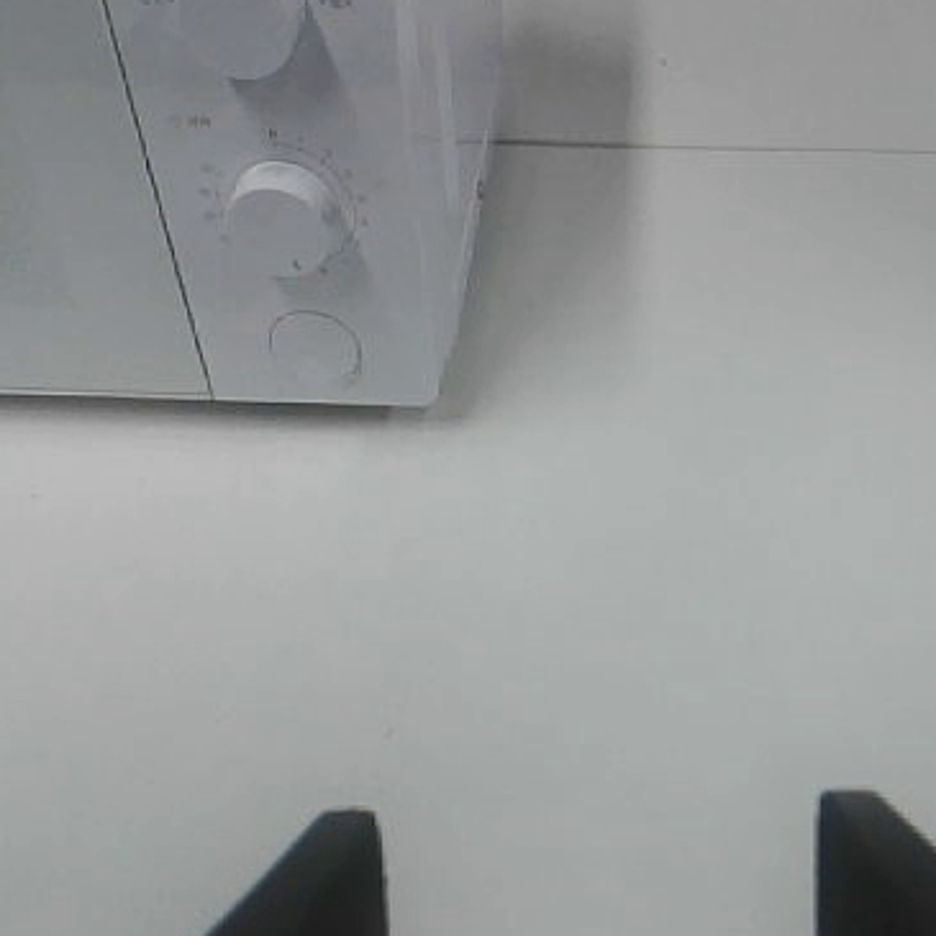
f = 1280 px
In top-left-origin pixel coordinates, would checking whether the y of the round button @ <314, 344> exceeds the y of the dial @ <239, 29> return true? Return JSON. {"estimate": "yes"}
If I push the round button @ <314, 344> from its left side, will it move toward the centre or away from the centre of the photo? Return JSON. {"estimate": "toward the centre"}
